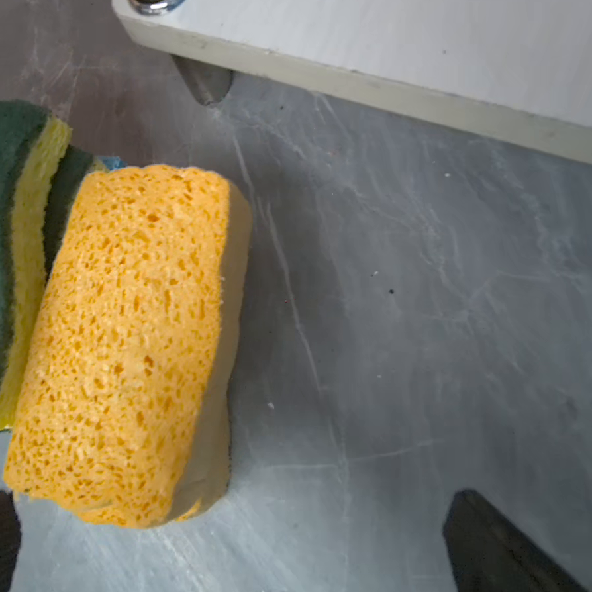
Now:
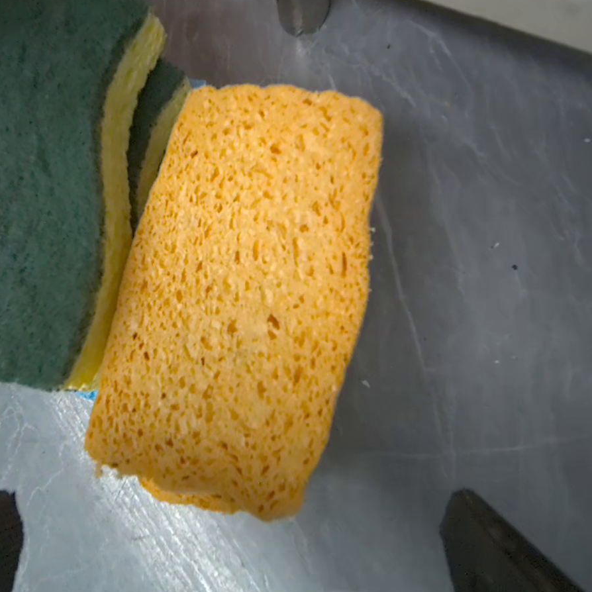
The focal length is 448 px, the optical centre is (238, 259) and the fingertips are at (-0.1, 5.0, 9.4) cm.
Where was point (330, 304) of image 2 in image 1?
[191, 343]
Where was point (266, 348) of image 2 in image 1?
[143, 383]
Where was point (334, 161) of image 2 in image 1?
[194, 224]
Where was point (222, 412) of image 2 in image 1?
[110, 440]
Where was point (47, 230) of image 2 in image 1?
out of view
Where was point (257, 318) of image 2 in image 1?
[136, 359]
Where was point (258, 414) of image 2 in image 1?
[137, 439]
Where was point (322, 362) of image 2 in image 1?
[185, 392]
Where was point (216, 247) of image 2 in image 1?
[106, 303]
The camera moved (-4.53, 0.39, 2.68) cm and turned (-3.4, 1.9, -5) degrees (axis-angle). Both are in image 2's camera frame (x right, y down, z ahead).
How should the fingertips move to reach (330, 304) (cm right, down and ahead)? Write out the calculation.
Same point in image 1: (191, 343)
Lens distortion: small
Without the rotation = (191, 343) rotated by (3.4, -1.9, 5) degrees = (170, 311)
Shift in x = 170 - 330 = -160 px
Pixels from centre = 170 - 238 = -68 px
Depth = (focal length × move right - pixels from centre × move ahead) / shift = (448 × (-4.53) - (-68) × 2.68) / (-160) = (-2029.44 - (-182.24)) / (-160) = -1847.2 / (-160) = 11.5 cm
Right of the camera = (x - centre x) × depth / focal length = (330 - 238) × 11.5 / 448 = 2.4 cm
Down from the camera = (y - centre y) × depth / focal length = (304 - 259) × 11.5 / 448 = 1.2 cm
Offset = (right, down, depth) - fingertips = (2.4, 1.2, 11.5) - (-0.1, 5.0, 9.4) = (2.5, -3.8, 2.1) cm
Between the fingers? no
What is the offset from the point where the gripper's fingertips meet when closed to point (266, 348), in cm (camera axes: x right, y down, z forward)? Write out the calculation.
Same point in image 1: (143, 383)
Lens distortion: small
Without the rotation = (143, 383) rotated by (3.4, -1.9, 5) degrees = (120, 346)
Shift in x = 120 - 266 = -146 px
Pixels from centre = 120 - 238 = -118 px
Depth = (focal length × move right - pixels from centre × move ahead) / shift = (448 × (-4.53) - (-118) × 2.68) / (-146) = (-2029.44 - (-316.24)) / (-146) = -1713.2 / (-146) = 11.7 cm
Right of the camera = (x - centre x) × depth / focal length = (266 - 238) × 11.7 / 448 = 0.7 cm
Down from the camera = (y - centre y) × depth / focal length = (348 - 259) × 11.7 / 448 = 2.3 cm
Offset = (right, down, depth) - fingertips = (0.7, 2.3, 11.7) - (-0.1, 5.0, 9.4) = (0.8, -2.7, 2.3) cm
Between the fingers? no
